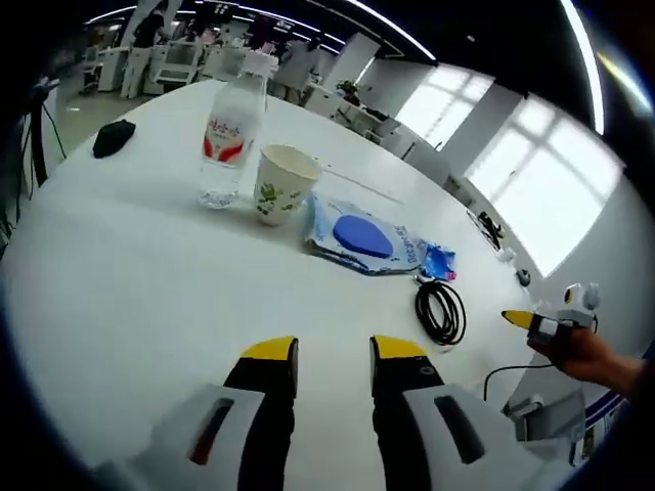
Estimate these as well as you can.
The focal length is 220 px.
The distance between the lens and the surface at (449, 116) is 2.803 m.
From the viewpoint of this photo, the surface at (370, 233) is 0.340 m away.
The nearer to the camera, of the surface at (331, 78) and the surface at (365, 286), is the surface at (365, 286).
Measured from the camera, the surface at (463, 300) is 0.397 m away.
The camera sees the surface at (444, 192) at a depth of 1.199 m.
Judging by eye, the surface at (468, 283) is 0.473 m from the camera.
The real-world distance between the surface at (463, 300) and the surface at (331, 78) is approximately 5.628 m.
